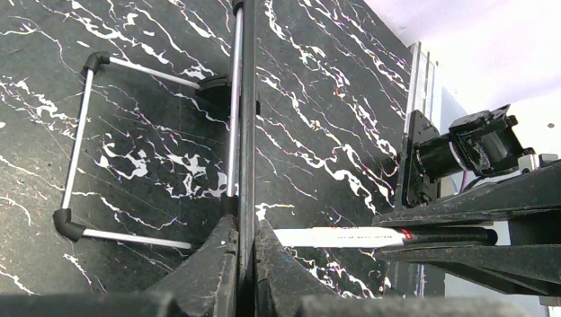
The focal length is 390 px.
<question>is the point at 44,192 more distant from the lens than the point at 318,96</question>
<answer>no</answer>
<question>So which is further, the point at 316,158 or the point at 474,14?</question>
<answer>point at 474,14</answer>
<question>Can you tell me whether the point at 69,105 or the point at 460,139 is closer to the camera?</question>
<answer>point at 69,105</answer>
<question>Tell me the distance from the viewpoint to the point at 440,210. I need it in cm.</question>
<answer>18.7</answer>
